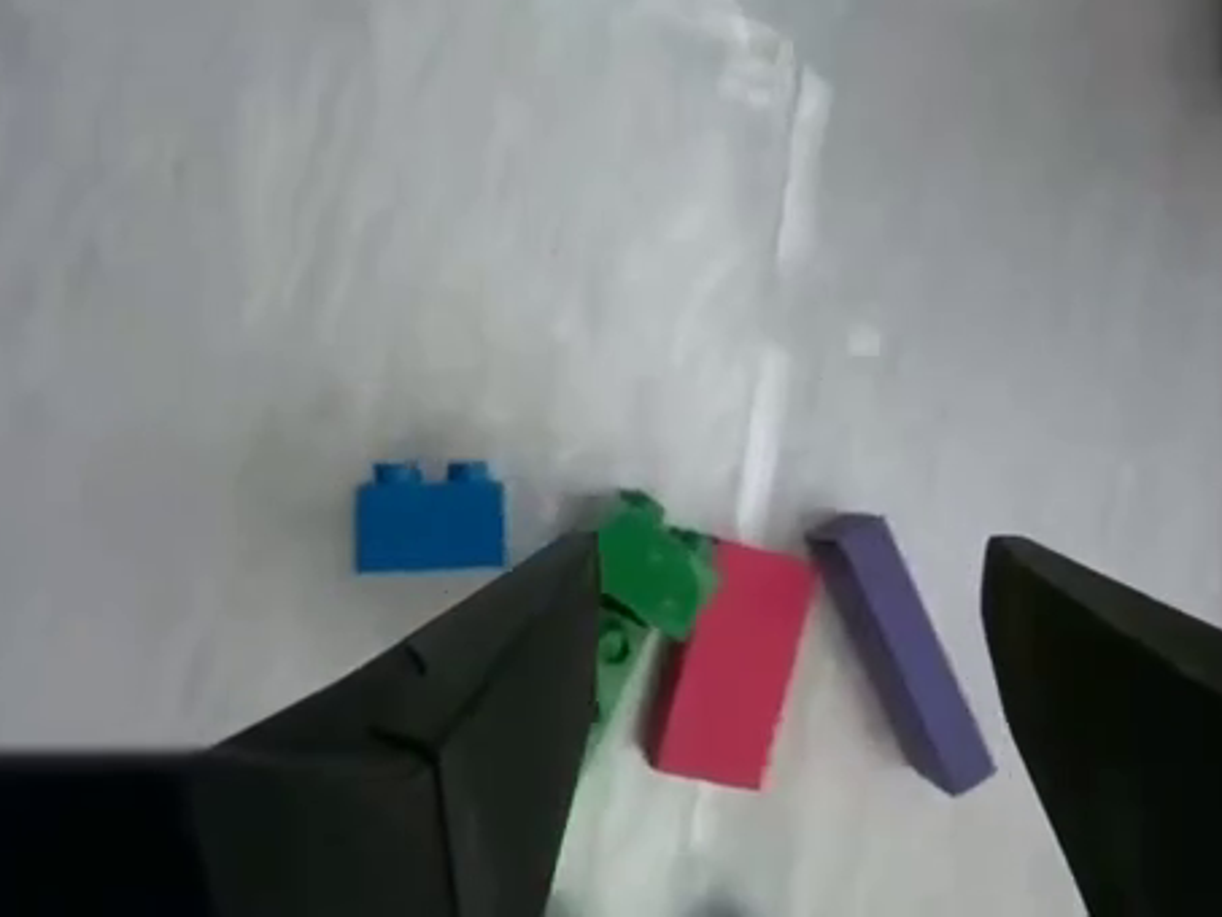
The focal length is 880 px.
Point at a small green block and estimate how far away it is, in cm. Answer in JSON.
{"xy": [656, 556], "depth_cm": 20.5}
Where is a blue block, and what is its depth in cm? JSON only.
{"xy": [427, 524], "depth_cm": 19.0}
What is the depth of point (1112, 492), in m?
0.277
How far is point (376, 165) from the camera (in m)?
0.221
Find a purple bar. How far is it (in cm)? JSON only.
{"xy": [853, 548], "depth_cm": 23.2}
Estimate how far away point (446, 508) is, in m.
0.191
